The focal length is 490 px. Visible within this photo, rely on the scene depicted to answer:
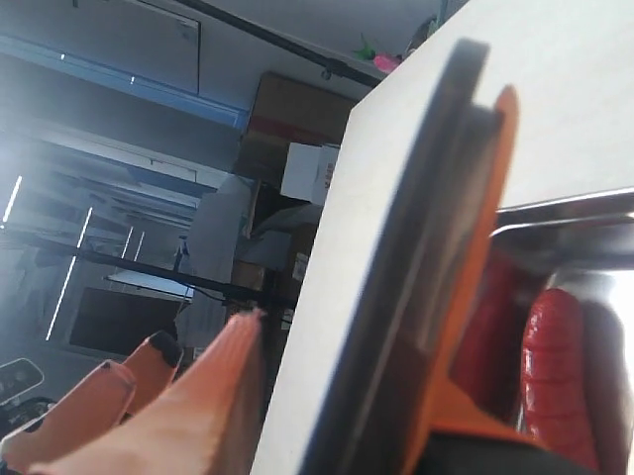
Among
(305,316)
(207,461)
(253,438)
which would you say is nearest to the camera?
(207,461)

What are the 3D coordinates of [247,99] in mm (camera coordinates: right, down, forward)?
(-312, -532, 2223)

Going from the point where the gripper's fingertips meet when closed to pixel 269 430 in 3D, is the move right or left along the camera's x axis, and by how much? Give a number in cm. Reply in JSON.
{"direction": "left", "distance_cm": 8.0}

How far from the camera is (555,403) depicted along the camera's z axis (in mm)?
239

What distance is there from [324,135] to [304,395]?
129.0 centimetres

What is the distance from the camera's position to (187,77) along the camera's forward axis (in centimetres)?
216.5

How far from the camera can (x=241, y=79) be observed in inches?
81.32

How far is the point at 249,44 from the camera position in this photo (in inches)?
70.85

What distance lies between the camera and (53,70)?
232.6 cm

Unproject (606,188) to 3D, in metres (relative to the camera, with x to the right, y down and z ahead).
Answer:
(0.163, -0.016, 0.277)

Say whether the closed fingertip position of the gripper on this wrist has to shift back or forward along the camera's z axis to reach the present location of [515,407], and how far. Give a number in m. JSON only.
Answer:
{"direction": "forward", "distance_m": 0.166}

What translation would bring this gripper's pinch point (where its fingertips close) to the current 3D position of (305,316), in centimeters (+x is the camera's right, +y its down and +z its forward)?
(-1.7, 14.4, 73.8)

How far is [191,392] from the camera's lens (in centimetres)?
8.0

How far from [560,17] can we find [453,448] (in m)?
0.400

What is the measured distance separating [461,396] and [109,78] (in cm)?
255.9

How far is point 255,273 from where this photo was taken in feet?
6.250

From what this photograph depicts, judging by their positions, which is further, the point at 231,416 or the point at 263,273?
the point at 263,273

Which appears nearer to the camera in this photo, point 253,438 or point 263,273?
point 253,438

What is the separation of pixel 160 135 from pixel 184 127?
0.151 meters

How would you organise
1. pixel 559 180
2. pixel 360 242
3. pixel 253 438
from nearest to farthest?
1. pixel 253 438
2. pixel 559 180
3. pixel 360 242

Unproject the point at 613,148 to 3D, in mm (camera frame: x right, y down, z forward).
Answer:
(170, -38, 281)

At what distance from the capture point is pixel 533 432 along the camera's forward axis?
241 millimetres

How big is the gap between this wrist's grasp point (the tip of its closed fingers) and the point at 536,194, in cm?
26.7

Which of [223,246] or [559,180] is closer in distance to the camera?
[559,180]

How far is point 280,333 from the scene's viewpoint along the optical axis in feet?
5.871

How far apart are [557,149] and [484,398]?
16.8 centimetres

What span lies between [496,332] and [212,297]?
158.8 cm
